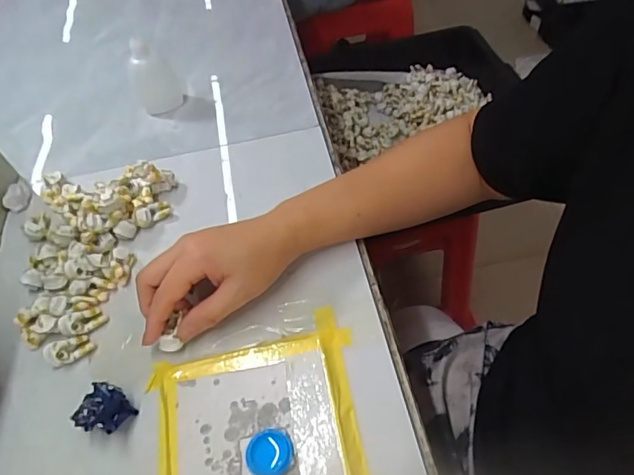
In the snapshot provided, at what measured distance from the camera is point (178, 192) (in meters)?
0.47

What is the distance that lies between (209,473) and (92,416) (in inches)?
3.39

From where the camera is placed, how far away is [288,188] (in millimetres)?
477

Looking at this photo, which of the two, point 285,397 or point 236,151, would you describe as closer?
point 285,397

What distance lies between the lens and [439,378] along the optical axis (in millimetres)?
475

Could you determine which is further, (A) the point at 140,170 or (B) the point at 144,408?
(A) the point at 140,170

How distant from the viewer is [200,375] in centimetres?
35.3

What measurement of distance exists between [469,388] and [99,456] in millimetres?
328

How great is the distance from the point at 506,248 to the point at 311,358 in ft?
3.44

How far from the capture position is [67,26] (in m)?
0.70

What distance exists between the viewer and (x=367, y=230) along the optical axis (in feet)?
1.32

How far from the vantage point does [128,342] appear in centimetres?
37.8

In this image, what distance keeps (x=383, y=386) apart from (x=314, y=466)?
0.07 meters

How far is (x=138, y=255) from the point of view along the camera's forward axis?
1.398ft

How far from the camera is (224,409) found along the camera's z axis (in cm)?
33.7

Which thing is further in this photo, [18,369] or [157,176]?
[157,176]

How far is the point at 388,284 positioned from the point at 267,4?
2.702 ft

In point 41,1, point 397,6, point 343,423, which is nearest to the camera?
point 343,423

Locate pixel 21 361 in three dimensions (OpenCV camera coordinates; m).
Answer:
(-0.227, 0.096, 0.380)

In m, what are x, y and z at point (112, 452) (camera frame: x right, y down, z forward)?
(-0.138, 0.146, 0.332)

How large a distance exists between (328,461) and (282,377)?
0.216 ft

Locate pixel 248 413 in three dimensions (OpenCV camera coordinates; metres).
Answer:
(-0.047, 0.122, 0.333)

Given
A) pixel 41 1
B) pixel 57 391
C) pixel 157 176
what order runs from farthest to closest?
pixel 41 1
pixel 157 176
pixel 57 391
